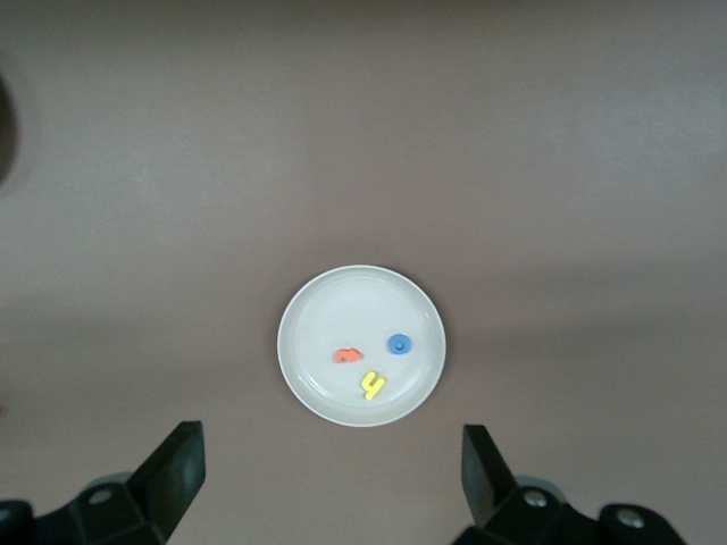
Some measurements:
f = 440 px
Give me the range from the camera to point 470,227. Report lengths in mm. 519mm
Is the gap between the camera and point 558,158 smaller than 900mm? yes
depth of the beige plate located at 303,375
Report lengths in mm. 541mm
Estimate how far from the lens point 475,276 is. Report lengths in mm. 527mm
